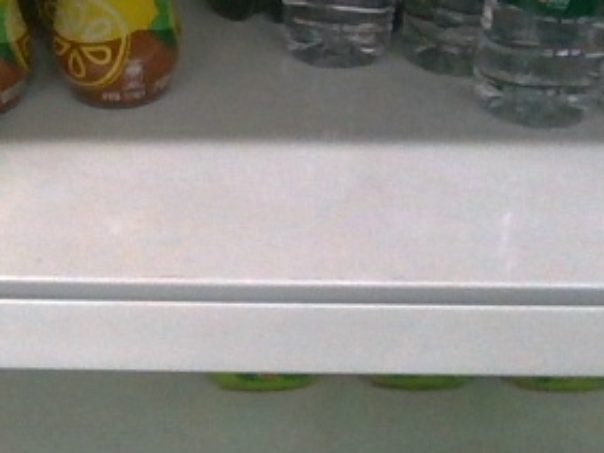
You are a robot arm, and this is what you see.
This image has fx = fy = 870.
Seen from the camera, pixel <220, 229> lies at a depth of 36.5 centimeters.
Pixel <75, 80> and pixel <523, 114> are 23.2 centimeters apart.
In camera coordinates, pixel <523, 114> has a depth of 45.2 centimeters.
